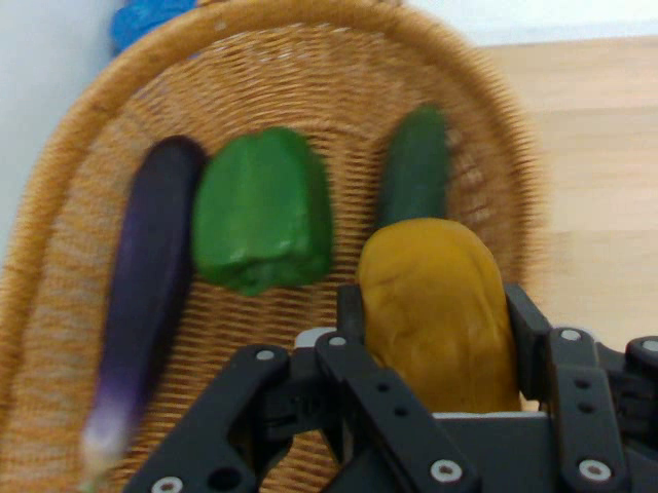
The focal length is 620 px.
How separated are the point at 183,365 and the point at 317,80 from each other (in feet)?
0.574

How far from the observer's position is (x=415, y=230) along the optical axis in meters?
0.190

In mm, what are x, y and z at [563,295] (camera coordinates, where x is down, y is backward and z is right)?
(27, -338, 126)

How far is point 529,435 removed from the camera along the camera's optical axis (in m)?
0.113

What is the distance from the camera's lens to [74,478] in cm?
32.9

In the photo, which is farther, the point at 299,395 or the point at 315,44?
the point at 315,44

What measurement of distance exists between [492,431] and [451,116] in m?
0.236

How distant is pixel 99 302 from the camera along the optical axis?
34.3cm

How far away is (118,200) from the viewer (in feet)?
1.141

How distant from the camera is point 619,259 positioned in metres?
0.339

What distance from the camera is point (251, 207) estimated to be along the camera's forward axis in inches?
11.86

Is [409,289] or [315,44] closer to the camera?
[409,289]

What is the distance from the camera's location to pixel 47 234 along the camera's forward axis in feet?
1.072

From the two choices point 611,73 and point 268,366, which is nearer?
point 268,366

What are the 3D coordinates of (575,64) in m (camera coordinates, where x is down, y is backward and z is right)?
(-0.109, -0.374, 0.146)

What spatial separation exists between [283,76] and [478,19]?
5.42 inches

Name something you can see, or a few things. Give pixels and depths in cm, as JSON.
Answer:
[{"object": "green bell pepper", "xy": [261, 212], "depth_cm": 30.0}, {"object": "long dark green cucumber", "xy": [415, 163], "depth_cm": 31.4}, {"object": "wicker basket", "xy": [83, 134], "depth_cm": 33.7}, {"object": "purple eggplant", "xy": [148, 288], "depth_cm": 32.4}, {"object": "yellow bell pepper", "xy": [441, 313], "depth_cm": 17.0}]

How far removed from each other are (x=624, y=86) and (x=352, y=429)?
0.321 metres
